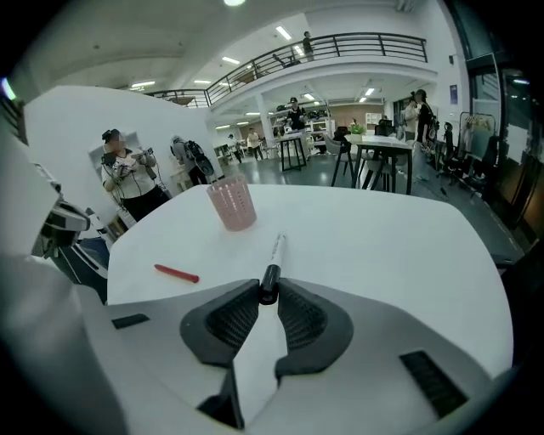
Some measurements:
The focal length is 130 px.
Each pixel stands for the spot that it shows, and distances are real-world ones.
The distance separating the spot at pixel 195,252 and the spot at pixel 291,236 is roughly 21.1 cm.
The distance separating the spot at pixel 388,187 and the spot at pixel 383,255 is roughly 202.4 cm.
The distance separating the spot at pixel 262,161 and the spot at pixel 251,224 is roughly 471.8 cm.
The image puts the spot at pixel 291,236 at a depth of 24.2 cm.
